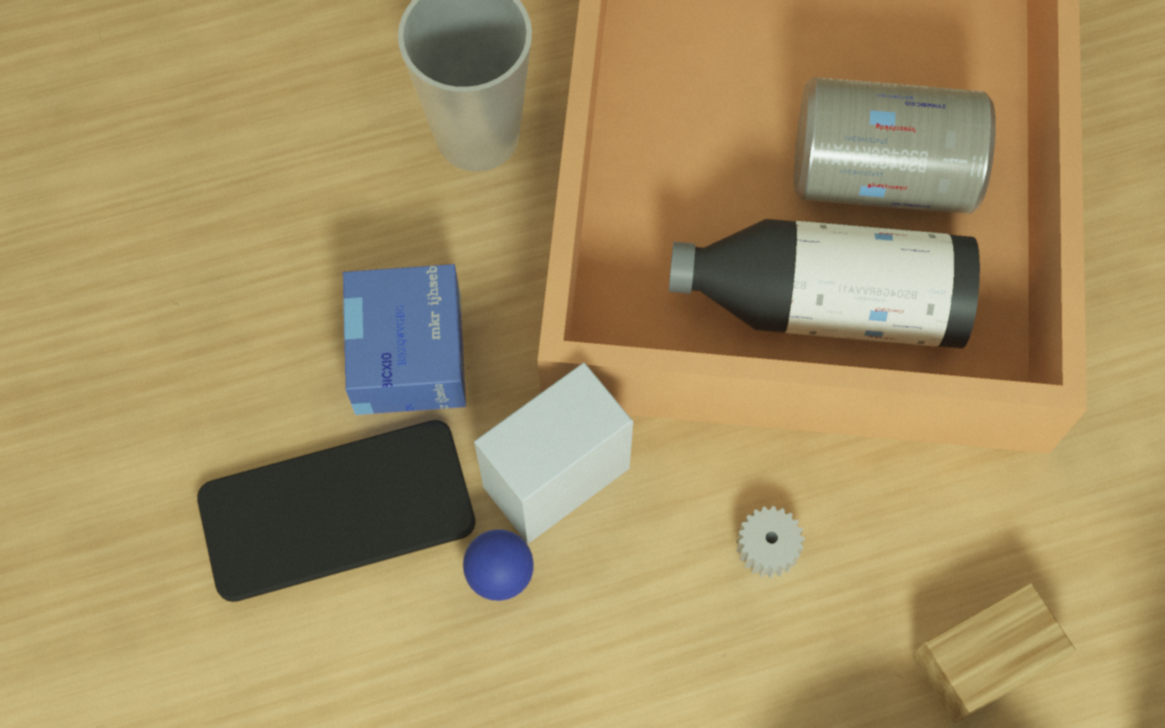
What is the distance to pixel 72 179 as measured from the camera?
3.314ft

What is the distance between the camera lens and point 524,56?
90.9 centimetres

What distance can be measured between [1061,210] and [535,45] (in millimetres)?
352

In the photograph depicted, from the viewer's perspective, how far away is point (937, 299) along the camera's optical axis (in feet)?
2.98

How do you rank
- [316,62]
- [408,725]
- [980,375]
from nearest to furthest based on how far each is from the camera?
[408,725]
[980,375]
[316,62]

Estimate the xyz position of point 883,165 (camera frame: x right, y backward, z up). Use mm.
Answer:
(176, -940, 116)

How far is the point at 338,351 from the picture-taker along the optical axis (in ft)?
3.17

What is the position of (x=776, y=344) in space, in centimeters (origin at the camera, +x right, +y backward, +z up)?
(11.7, -96.5, 1.2)

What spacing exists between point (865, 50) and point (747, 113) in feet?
0.30

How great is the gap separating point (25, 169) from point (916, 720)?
0.64 meters

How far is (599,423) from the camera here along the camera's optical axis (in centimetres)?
86.0

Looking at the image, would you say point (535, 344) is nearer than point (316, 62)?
Yes

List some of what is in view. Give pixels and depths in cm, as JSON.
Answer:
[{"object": "gear", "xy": [774, 532], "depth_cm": 90.5}, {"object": "box", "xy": [403, 339], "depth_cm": 92.2}]

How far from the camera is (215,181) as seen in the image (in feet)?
3.31

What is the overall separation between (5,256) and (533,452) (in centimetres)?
37.5

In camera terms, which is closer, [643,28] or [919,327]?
[919,327]

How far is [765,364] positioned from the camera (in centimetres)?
88.3

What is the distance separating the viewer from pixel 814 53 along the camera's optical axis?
1040mm
